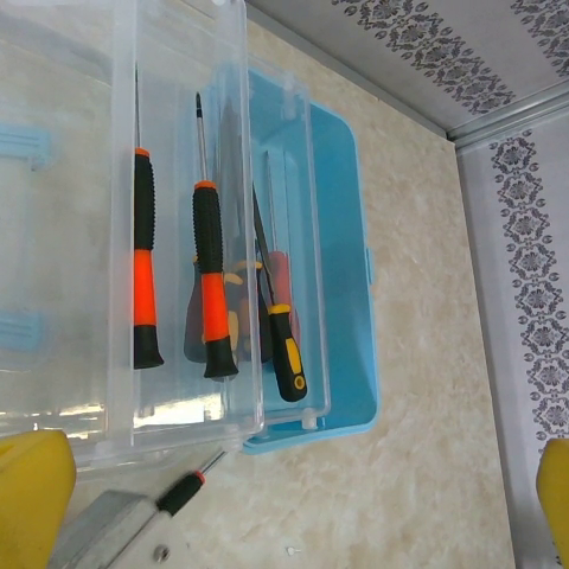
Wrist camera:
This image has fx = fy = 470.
(1) Should a rope on the blue carry handle at (2, 136) be pulled rightwards to centre it in the frame? Answer in JSON.
Solution: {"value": "yes"}
(2) If a visual-servo error is the blue carry handle at (2, 136)'s pixel position minus the yellow-and-black screwdriver at (287, 356)'s, does the x part of that error point right or left? Answer in JSON.
Solution: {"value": "left"}
(3) If the image is covered over from the bottom upward, is the blue carry handle at (2, 136) hidden before the yellow-and-black screwdriver at (287, 356)? Answer in JSON.
Solution: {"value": "no"}
